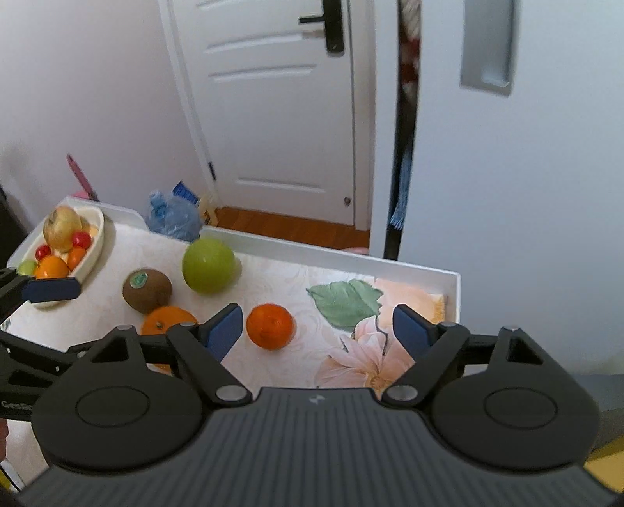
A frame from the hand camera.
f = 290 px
Depth of the kiwi from the viewer (centimetres)?
Maybe 25.0 cm.
Depth of the blue bag from the viewer (centimetres)?
Maybe 97.6 cm.
Depth of the tangerine from the viewer (centimetres)?
Maybe 22.5 cm.
Can you estimate how wide the tangerine actually is (centimetres)?
I'd estimate 4.1 cm.
